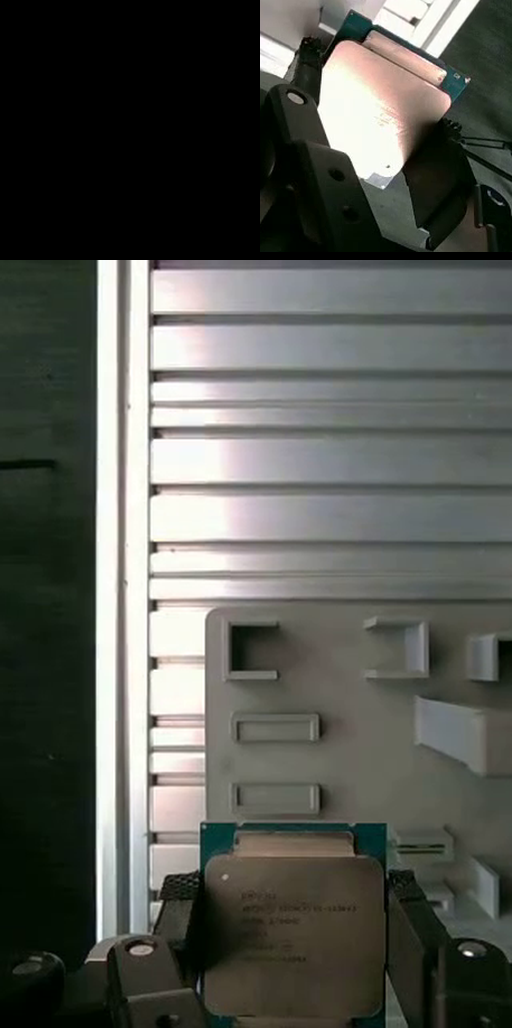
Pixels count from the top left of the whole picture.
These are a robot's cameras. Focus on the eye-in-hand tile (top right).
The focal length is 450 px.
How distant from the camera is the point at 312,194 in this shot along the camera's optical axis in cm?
7.8

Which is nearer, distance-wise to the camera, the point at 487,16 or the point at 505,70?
the point at 487,16

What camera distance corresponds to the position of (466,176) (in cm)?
13.0

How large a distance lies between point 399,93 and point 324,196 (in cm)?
7.0

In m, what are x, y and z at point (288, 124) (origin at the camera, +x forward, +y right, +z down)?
(0.095, -0.021, 0.000)

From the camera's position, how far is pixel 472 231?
107 mm

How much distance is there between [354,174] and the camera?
88mm

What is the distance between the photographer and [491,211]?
11.2 centimetres

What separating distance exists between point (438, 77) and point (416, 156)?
0.028 m

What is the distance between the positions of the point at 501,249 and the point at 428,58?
0.067 m

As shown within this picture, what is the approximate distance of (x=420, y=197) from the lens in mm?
141

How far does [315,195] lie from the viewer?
0.077m

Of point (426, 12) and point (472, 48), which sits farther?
point (472, 48)

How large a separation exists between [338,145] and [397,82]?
0.029 m

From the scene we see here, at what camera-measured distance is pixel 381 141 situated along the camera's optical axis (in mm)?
149

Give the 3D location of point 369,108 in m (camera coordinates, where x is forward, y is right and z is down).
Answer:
(0.143, -0.006, -0.006)
